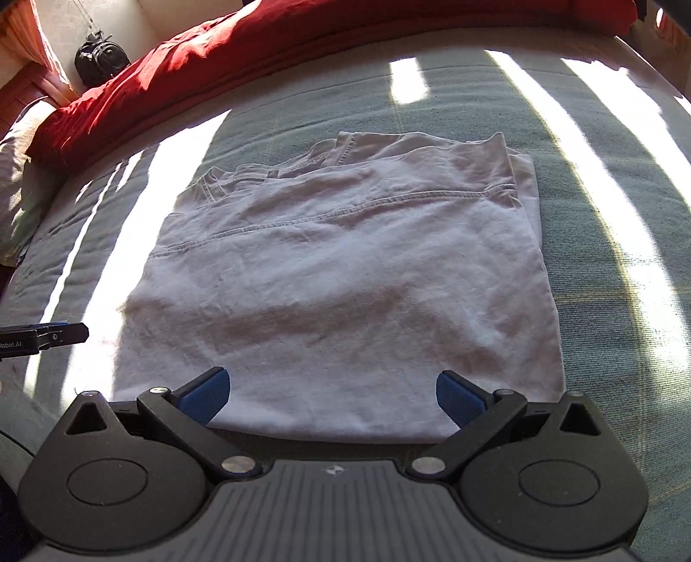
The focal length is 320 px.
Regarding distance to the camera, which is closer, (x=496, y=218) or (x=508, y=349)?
(x=508, y=349)

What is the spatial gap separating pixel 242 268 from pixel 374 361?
0.137 meters

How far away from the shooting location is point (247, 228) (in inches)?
11.22

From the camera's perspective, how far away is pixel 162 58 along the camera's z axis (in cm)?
56.3

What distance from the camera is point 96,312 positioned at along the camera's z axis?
1.093 ft

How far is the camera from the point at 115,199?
0.477 meters

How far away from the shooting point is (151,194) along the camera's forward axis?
426mm

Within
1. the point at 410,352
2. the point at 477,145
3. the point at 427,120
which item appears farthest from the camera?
the point at 427,120

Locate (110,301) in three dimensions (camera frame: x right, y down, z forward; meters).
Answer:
(-0.273, 0.004, 0.327)

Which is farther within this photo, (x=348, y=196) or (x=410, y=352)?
(x=348, y=196)

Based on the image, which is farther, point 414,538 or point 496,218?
point 496,218

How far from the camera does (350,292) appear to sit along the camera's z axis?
214mm

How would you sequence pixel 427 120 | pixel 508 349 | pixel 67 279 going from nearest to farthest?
pixel 508 349 < pixel 427 120 < pixel 67 279

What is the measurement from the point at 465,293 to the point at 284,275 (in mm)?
131

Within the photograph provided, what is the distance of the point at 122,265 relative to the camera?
0.358 m

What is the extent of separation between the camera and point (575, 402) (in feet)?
0.235

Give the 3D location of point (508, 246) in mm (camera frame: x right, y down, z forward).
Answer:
(115, -34, 189)

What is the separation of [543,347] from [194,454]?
0.580 ft

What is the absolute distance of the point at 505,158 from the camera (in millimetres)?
215

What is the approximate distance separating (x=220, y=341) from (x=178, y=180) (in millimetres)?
305

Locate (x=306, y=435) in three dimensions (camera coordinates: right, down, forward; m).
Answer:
(-0.017, 0.085, 0.187)

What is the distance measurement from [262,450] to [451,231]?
199mm

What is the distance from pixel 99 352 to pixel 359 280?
30.6 centimetres
